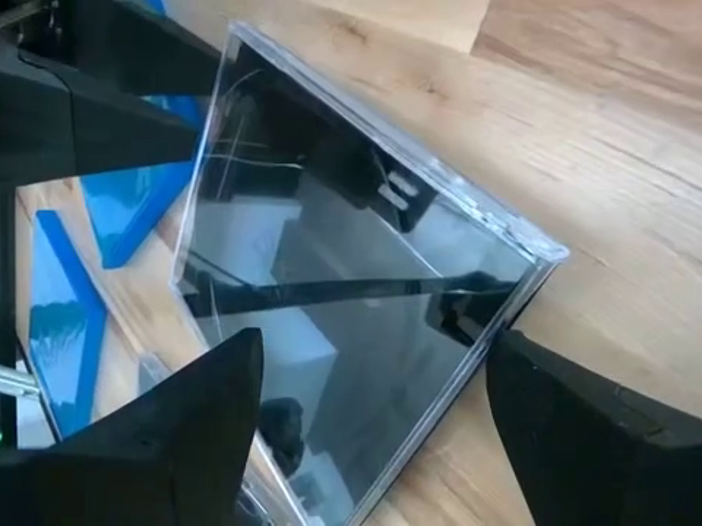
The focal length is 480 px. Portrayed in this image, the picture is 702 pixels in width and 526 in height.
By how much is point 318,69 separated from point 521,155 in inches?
3.44

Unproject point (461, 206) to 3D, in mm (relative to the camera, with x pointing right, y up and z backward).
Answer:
(29, 15, -128)

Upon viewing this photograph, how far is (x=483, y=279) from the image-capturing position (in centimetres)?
12.6

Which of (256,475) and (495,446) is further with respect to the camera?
(256,475)

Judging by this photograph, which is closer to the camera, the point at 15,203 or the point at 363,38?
the point at 363,38

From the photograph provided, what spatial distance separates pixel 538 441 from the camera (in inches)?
3.20

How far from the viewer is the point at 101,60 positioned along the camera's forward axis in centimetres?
19.6

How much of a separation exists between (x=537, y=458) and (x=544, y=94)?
0.084 m

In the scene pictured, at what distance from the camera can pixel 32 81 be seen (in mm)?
122

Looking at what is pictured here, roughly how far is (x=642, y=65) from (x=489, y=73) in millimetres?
36

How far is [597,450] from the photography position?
6.7 centimetres

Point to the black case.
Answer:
(348,278)

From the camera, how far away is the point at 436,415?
14.2 centimetres

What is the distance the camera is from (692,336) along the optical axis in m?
0.101

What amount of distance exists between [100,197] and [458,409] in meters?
0.255

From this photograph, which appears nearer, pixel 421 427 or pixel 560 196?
pixel 560 196

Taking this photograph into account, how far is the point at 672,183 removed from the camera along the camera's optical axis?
10.1 centimetres

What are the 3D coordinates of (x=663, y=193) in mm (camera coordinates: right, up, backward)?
(65, 15, -102)
